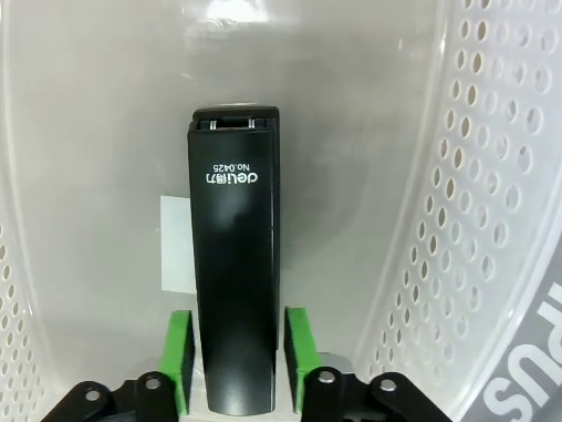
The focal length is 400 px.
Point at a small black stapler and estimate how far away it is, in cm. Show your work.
Position in the image: (233, 268)
Opposite edges: (194, 260), (279, 260)
Size in the image = 279 - 194 = 85 px
Physical size ~ 2.7 cm
Distance from the camera = focal length * physical size / size in the image = 400 * 2.7 / 85 = 12.7 cm
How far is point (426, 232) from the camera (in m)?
0.154
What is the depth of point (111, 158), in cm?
16.4
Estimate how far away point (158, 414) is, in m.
0.088
